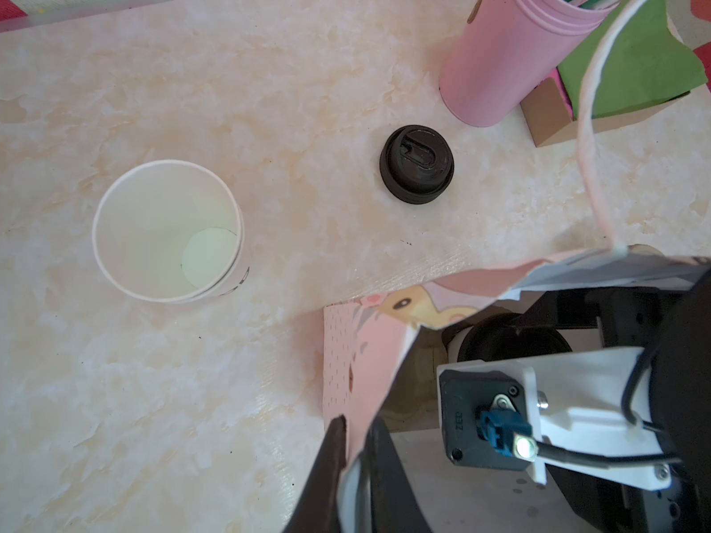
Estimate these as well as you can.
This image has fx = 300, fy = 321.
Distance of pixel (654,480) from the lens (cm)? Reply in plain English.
11.4 cm from the camera.
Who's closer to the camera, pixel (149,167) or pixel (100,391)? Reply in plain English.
Looks like pixel (149,167).
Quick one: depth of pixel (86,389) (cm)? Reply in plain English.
The camera is 28.0 cm from pixel (86,389).
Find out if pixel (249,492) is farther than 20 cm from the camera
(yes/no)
Yes.
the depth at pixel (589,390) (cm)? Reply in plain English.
It's about 12.4 cm away.
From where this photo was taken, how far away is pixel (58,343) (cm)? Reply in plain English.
Around 28.1 cm.
